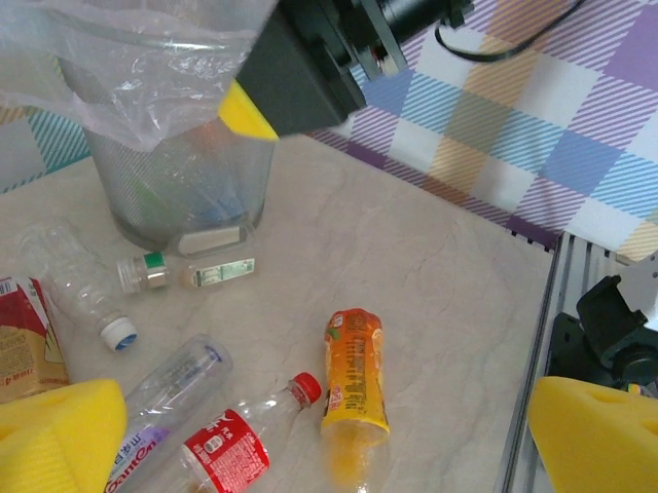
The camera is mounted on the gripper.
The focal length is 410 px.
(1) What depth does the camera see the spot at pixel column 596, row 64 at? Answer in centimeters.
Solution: 56.3 cm
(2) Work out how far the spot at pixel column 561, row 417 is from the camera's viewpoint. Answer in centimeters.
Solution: 8.2 cm
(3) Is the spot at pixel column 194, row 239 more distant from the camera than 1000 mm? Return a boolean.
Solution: False
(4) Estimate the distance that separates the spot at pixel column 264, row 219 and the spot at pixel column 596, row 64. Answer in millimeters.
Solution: 522 mm
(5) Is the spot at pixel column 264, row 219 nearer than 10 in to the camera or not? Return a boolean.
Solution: False
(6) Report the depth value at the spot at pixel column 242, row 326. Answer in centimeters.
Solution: 46.9 cm
